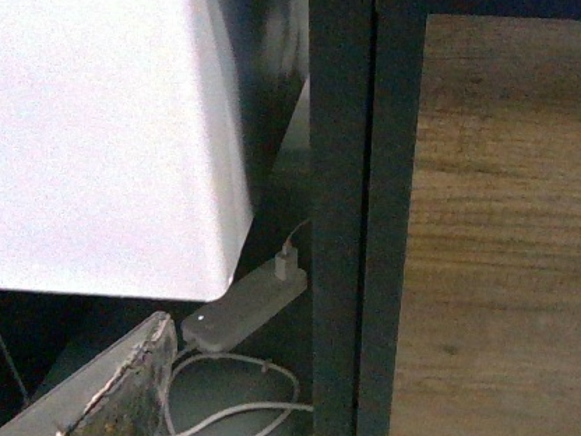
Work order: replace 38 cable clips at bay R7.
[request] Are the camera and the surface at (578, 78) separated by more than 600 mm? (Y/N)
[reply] N.
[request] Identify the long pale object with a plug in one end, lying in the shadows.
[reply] It looks like a power strip.
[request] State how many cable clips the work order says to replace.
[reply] The work order says to replace 38 cable clips.
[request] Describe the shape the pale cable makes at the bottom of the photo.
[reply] It curves round in a loose loop.
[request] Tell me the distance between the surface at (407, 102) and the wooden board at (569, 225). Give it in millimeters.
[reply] 148
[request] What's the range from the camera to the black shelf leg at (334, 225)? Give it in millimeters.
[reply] 395
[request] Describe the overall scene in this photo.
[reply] The photo looks into a dim space beside dark upright posts, with a wood-grain panel on the right and a large, bright white object at the upper left. Below the white object, a power strip and a loose pale cable lie in the shadows. A worn, greyish piece juts in from the lower left corner.
